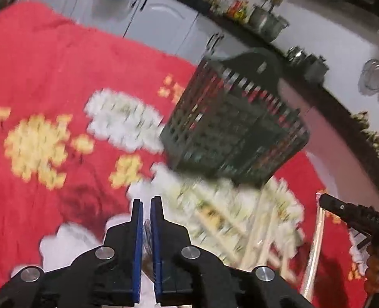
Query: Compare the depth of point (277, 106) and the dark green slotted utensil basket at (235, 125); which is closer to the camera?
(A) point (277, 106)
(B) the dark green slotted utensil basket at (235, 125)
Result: B
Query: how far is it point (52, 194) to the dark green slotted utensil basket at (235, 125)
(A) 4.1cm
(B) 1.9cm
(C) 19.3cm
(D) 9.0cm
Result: C
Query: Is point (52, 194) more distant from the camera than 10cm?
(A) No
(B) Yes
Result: B
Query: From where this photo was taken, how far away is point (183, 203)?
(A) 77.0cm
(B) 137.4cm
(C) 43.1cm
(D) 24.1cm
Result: D
